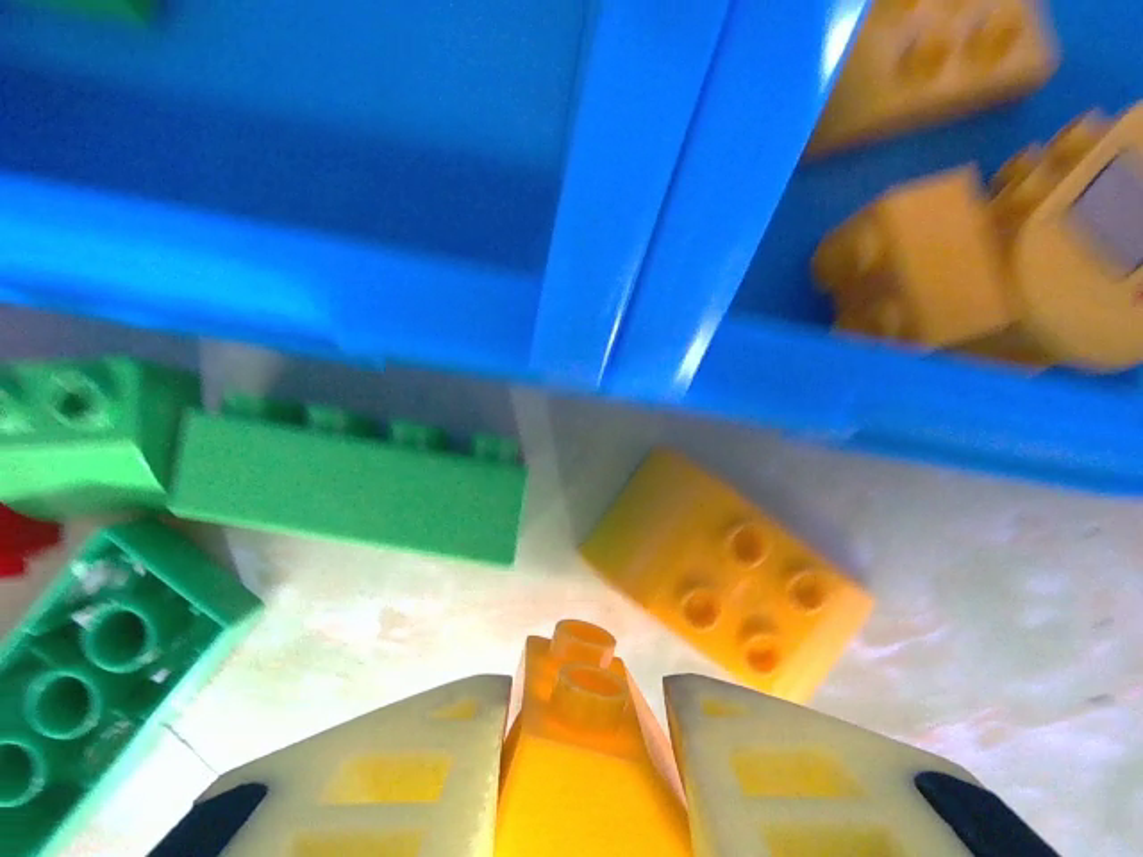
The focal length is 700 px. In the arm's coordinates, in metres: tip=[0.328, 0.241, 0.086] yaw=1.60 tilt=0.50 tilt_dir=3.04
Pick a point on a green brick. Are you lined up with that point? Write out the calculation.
Green brick: at (140, 616)
Where the gripper would land: (589, 702)
Error right in the image ≈ -0.083 m
Error up in the image ≈ 0.005 m
Image right, in the arm's axes = (cos(yaw), sin(yaw)) = (cos(1.60), sin(1.60)) = (-0.029, 1.000)
Image up, in the arm's axes = (-sin(yaw), cos(yaw)) = (-1.000, -0.029)
Move = error right × image right + error up × image up = -0.083 × (-0.029, 1.000) + 0.005 × (-1.000, -0.029) = (-0.003, -0.083) m
Target = tip + move = (0.328, 0.241) + (-0.003, -0.083) = (0.325, 0.158) m
Distance to move = √((-0.003)² + (-0.083)²) = 0.083 m
Lined up (within 0.02 m)? 0.083 ≥ 0.02, so no
